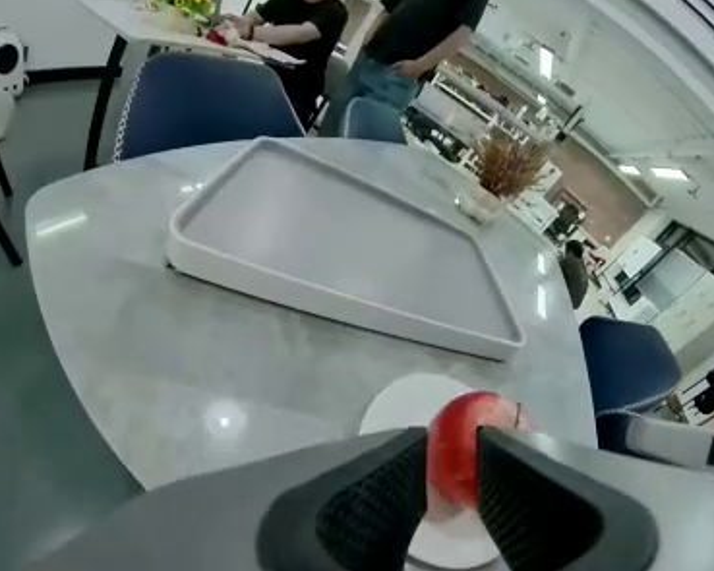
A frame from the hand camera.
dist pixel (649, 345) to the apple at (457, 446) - 81.5 cm
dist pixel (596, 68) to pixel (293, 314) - 441.2 cm
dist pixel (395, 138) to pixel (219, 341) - 85.3 cm
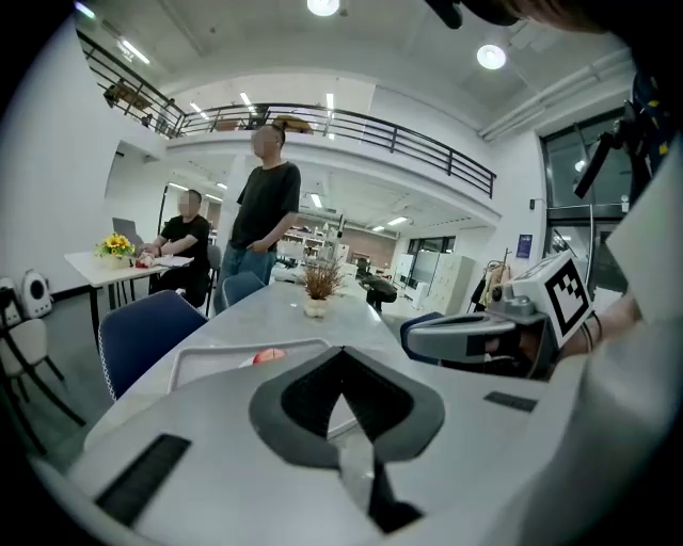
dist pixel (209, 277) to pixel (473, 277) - 469.1 cm
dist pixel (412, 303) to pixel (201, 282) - 508.4 cm
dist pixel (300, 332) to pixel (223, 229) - 294.7 cm
